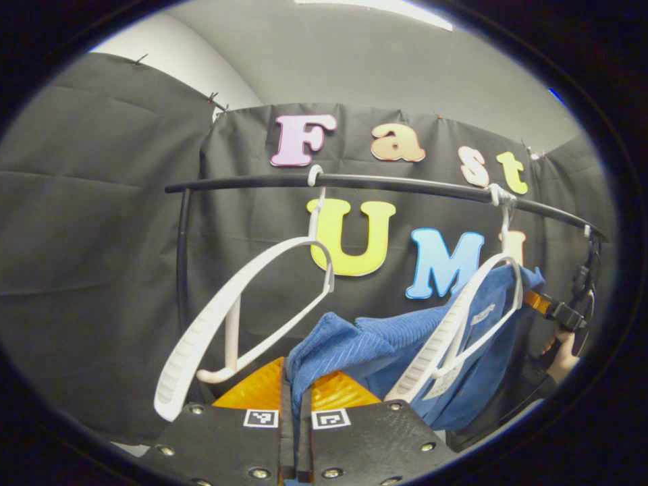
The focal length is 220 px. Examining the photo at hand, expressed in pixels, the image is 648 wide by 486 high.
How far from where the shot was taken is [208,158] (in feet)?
2.801

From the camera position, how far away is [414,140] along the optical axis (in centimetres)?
82.8

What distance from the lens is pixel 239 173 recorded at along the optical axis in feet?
2.860

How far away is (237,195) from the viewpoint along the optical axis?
835 mm

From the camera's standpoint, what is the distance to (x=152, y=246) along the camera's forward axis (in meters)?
0.617

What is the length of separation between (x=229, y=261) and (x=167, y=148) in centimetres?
65.6

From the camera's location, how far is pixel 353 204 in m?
0.837

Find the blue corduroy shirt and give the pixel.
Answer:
(395,351)

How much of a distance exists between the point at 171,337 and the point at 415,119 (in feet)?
5.101

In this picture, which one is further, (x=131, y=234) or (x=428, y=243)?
(x=428, y=243)

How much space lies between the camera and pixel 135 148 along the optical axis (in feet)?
1.695

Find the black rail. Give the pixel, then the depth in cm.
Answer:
(374, 182), 23.9 cm

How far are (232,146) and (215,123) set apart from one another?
0.262 meters

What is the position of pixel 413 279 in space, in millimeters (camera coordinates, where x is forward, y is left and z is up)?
(772, -349, -154)

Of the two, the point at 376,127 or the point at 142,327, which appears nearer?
the point at 142,327

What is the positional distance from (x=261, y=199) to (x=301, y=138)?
38.8cm

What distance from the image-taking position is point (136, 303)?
1.680 ft

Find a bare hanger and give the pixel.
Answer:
(239, 318)

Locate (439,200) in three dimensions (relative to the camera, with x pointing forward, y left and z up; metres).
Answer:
(0.787, -0.481, 0.199)
